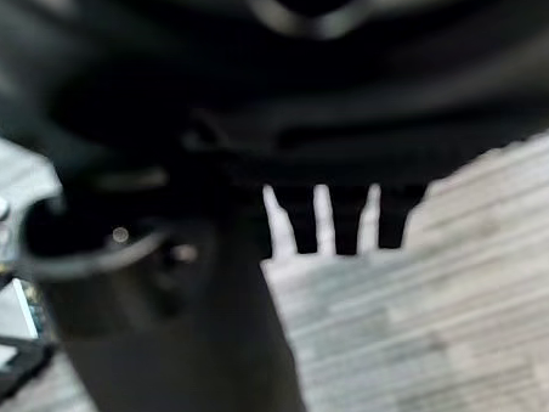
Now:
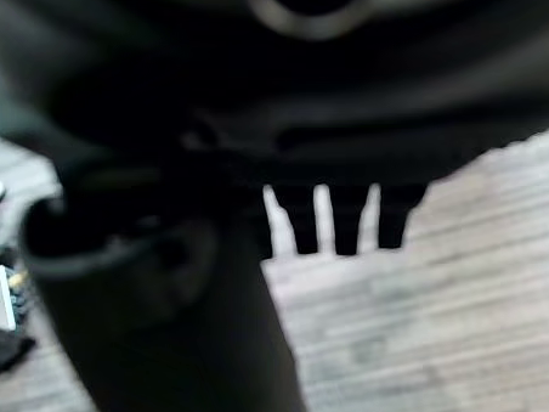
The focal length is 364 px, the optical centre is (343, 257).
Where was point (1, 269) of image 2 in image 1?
[16, 282]
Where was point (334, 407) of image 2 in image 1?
[343, 380]
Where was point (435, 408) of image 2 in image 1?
[440, 371]
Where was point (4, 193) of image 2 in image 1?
[8, 210]
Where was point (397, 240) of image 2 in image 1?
on the gripper
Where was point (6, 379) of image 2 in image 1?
[36, 385]
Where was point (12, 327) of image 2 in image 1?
[34, 336]
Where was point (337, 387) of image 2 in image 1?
[343, 360]
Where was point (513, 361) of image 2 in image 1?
[513, 317]
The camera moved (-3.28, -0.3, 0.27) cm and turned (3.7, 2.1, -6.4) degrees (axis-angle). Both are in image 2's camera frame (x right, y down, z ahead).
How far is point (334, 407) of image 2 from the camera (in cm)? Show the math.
In image 1: (343, 380)
Lens distortion: small
Corrected for the turn = (343, 380) rotated by (-3.7, -2.1, 6.4) degrees = (314, 405)
Parallax in x = 314 - 334 = -20 px
Pixels from centre = 314 - 343 = -29 px
Depth = (focal length · move right - pixels from centre · move ahead) / parallax = (364 · (-3.28) - (-29) · 0.27) / (-20) = (-1193.92 - (-7.83)) / (-20) = -1186.09 / (-20) = 59.3 cm
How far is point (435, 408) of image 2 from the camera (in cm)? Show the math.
In image 1: (440, 371)
Lens distortion: small
Corrected for the turn = (440, 371) rotated by (-3.7, -2.1, 6.4) degrees = (413, 406)
Parallax in x = 413 - 435 = -22 px
Pixels from centre = 413 - 343 = 70 px
Depth = (focal length · move right - pixels from centre · move ahead) / parallax = (364 · (-3.28) - 70 · 0.27) / (-22) = (-1193.92 - 18.9) / (-22) = -1212.82 / (-22) = 55.1 cm
